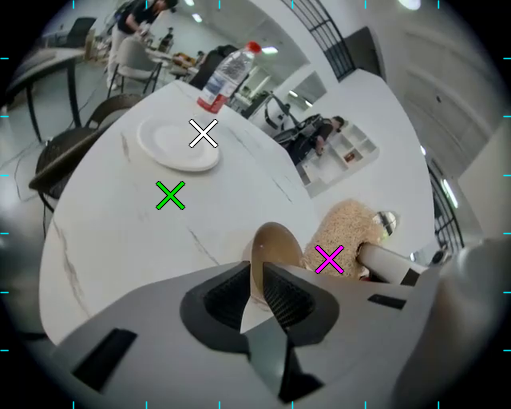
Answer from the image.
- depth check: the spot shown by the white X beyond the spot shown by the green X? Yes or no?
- yes
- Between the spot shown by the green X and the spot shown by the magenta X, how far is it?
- about 203 millimetres
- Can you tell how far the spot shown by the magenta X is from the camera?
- about 110 millimetres
